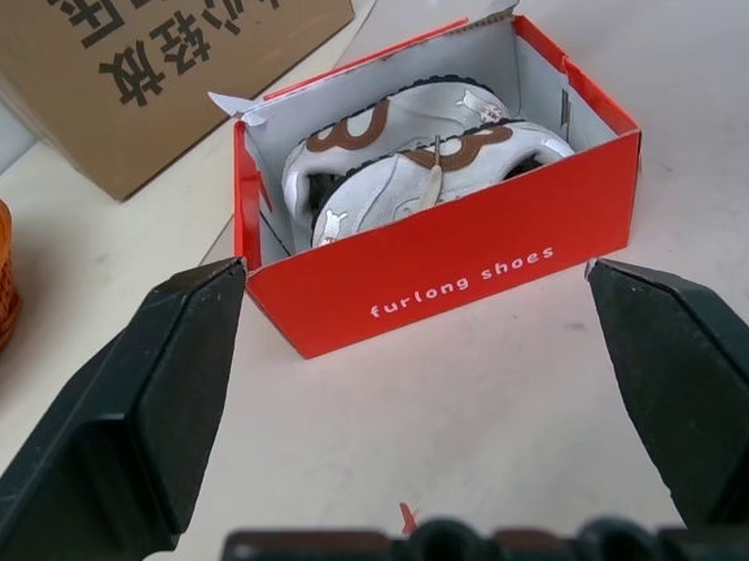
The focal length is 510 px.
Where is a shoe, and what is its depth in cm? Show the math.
Location: (401, 184)
Opposite edges: (318, 215), (548, 130)
Size in the image = √((548 − 318)² + (215 − 130)²) = 245 px
Real size ≈ 12.8 cm
Depth = focal length × real size / size in the image = 510 × 12.8 / 245 = 26.6 cm
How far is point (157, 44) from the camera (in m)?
0.44
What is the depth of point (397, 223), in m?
0.22
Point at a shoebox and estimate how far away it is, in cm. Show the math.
Location: (332, 296)
Opposite edges: (234, 245), (608, 95)
Size in the image = √((608 − 234)² + (245 − 95)²) = 403 px
Real size ≈ 18.9 cm
Depth = focal length × real size / size in the image = 510 × 18.9 / 403 = 23.9 cm
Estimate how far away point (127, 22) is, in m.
0.42
